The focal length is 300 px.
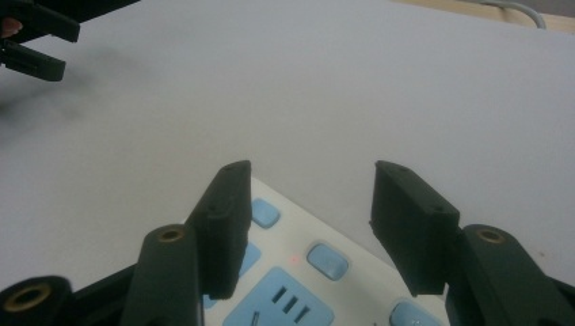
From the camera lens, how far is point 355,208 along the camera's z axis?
0.606ft

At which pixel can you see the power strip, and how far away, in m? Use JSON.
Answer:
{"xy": [299, 288], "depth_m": 0.126}

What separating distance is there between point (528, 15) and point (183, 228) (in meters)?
0.479

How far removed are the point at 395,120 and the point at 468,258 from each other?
0.190 meters

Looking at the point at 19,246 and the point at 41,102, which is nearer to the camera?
the point at 19,246

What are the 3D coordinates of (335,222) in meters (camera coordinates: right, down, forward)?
(0.030, 0.036, 0.180)

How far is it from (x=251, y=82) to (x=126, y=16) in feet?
1.022

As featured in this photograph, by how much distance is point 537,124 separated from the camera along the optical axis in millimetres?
218

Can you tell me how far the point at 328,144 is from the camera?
22.6cm

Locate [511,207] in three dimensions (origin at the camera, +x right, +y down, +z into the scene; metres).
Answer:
(0.134, 0.026, 0.174)

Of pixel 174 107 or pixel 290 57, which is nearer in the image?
pixel 174 107

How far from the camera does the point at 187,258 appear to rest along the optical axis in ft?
0.197

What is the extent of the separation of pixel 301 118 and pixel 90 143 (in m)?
0.187

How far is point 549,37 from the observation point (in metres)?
0.299

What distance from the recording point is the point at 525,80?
10.03 inches

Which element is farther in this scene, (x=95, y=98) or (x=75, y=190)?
(x=95, y=98)

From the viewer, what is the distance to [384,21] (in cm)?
36.2

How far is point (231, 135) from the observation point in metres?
0.246
